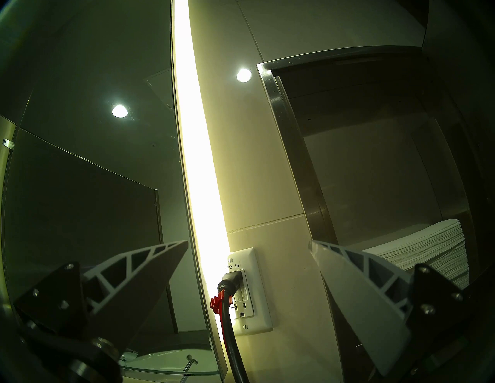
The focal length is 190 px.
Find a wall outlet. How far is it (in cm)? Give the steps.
Location: (251, 318)
Opposite edges: (235, 251), (254, 333)
Apparent span = √((254 - 235)² + (333 - 251)²) = 84 px
Physical span ≈ 12.1 cm
Depth = focal length × physical span / apparent span = 190 × 12.1 / 84 = 27.4 cm
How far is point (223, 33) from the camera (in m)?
0.393
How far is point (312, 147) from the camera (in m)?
0.302
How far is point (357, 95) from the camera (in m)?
0.319
